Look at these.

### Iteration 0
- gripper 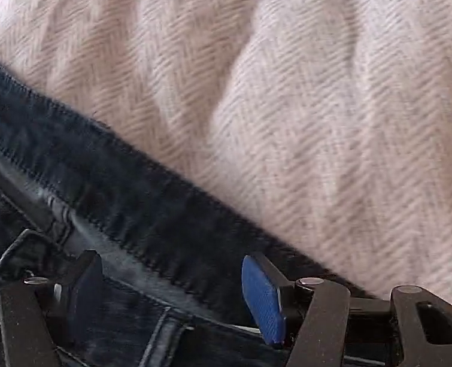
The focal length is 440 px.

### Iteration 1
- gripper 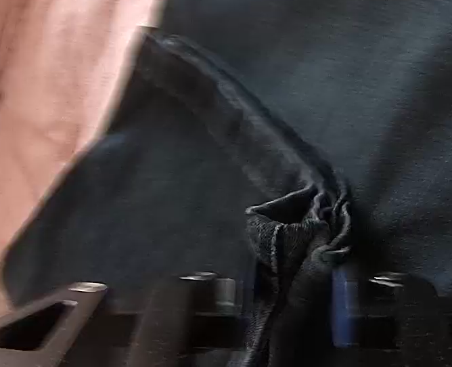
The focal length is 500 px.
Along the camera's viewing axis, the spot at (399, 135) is 16.2 centimeters out.
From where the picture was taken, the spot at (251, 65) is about 22.3 centimeters away.
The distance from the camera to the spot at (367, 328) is 8.9 centimeters.
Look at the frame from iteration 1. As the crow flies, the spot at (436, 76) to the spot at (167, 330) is 11.7 centimeters.
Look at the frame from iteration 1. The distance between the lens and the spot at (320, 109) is 19.0 centimeters.
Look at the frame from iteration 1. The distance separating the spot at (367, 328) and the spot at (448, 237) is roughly 6.8 centimeters.
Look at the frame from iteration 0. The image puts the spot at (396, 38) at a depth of 20.3 centimeters.
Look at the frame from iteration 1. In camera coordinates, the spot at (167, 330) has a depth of 8.1 centimeters.
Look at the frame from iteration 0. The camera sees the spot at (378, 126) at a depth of 19.0 centimeters.
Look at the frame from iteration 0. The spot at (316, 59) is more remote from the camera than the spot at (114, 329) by 4.8 centimeters.
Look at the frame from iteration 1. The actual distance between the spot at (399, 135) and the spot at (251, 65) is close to 8.5 centimeters.
